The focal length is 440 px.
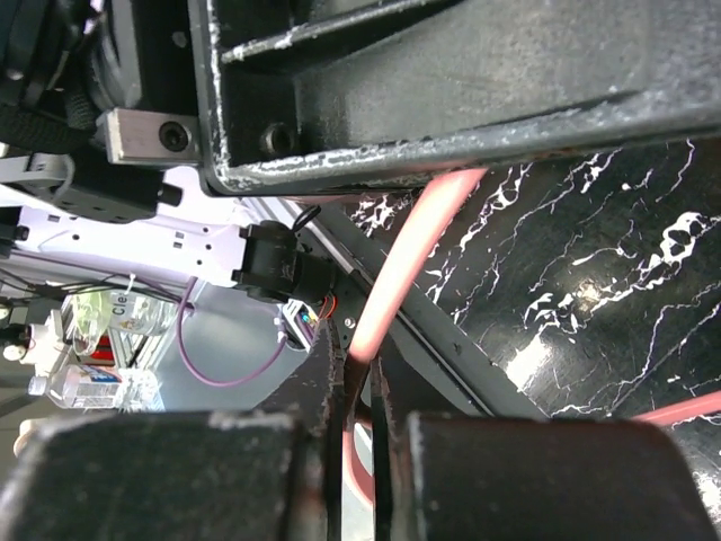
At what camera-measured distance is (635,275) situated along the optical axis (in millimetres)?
361

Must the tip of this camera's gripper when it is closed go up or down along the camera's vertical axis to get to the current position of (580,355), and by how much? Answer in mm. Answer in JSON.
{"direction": "down", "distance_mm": 49}

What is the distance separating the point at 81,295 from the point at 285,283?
476mm

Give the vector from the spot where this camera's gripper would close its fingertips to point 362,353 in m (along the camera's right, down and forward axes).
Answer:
(0.001, 0.000, -0.039)

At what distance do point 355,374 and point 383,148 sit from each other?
0.06m

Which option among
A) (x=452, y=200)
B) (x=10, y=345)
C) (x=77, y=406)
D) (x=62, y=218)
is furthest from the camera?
(x=10, y=345)

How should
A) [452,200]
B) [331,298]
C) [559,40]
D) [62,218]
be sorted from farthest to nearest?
[331,298], [62,218], [452,200], [559,40]

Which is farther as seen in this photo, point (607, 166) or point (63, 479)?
point (607, 166)

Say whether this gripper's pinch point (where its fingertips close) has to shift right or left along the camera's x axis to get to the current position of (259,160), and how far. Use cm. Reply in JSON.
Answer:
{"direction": "left", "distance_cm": 1.9}

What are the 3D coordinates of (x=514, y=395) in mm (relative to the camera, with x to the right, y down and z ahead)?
(139, 111, 408)

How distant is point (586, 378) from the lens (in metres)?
0.37

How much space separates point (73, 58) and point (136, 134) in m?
0.09

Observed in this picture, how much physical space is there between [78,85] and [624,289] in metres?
0.39

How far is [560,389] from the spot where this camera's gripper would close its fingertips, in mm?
299

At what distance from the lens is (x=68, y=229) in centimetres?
39.9

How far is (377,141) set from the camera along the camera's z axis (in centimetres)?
7.5

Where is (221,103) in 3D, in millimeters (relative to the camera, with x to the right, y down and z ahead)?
(-27, -32, 83)

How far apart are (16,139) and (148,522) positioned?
0.18 m

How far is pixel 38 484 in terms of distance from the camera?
0.101 ft

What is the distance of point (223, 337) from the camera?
2.418ft

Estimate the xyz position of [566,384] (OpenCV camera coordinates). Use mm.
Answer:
(174, 95, 379)

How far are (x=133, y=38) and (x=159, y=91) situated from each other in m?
0.01

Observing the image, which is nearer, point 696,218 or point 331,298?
point 696,218

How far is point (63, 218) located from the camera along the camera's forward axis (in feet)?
1.30

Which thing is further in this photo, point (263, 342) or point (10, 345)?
point (10, 345)

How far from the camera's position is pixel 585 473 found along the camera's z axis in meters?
0.03

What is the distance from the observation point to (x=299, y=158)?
7.7 cm
